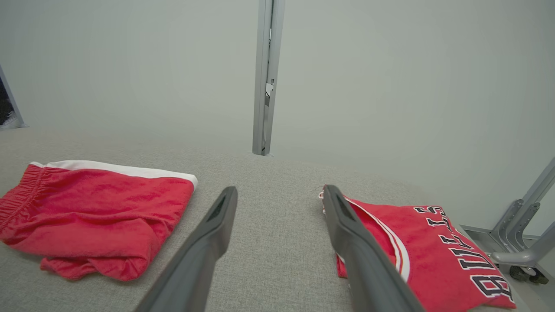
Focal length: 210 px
Say the depth of point (x=364, y=198). A rough figure will do. 37 cm
Say whether point (x=149, y=181) is located less than 10 cm from the camera that shot this. Nope
Depth of point (x=185, y=108) from the viewer? A rough figure will do. 73 cm
Guess how far point (x=460, y=170) is from the lens. A rough figure will do. 72 cm
Which is the far one, point (x=108, y=234) or point (x=375, y=188)? Point (x=375, y=188)
What's the distance from my viewpoint to point (x=268, y=289)? A rough figure will do. 21 cm
